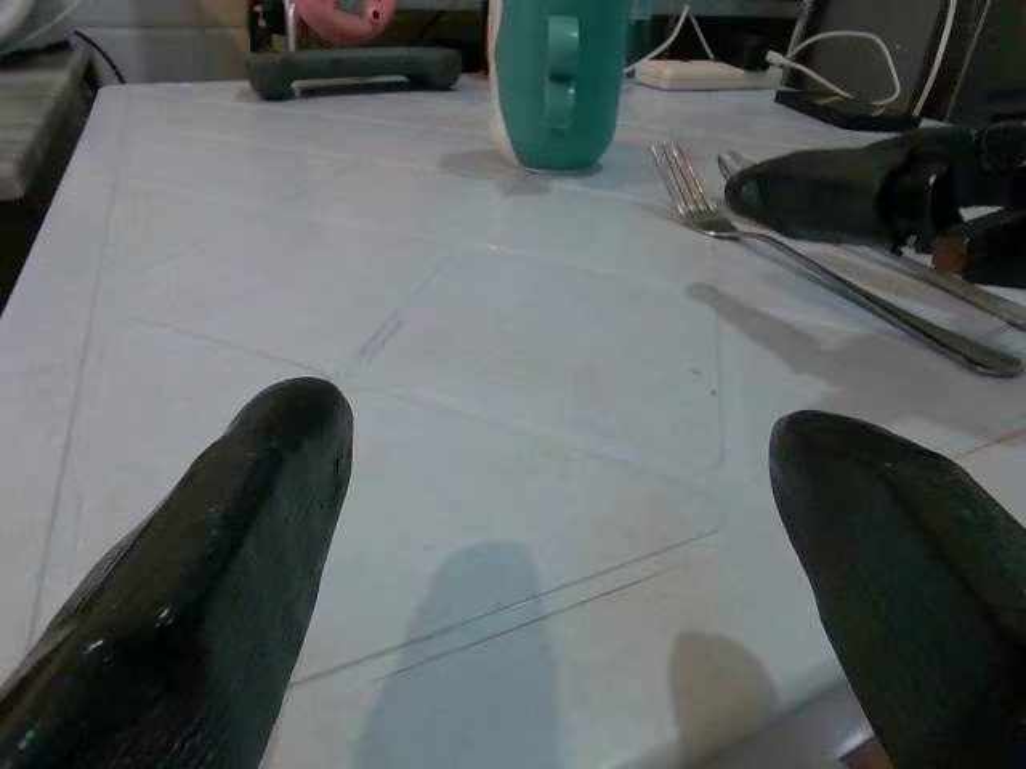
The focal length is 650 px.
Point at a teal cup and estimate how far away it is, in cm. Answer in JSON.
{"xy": [557, 48], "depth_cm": 32.9}
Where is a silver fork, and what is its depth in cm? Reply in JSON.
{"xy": [696, 212], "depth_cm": 32.0}
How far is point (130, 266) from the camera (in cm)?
25.5
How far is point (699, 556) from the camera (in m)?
0.14
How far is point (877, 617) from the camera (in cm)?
7.3
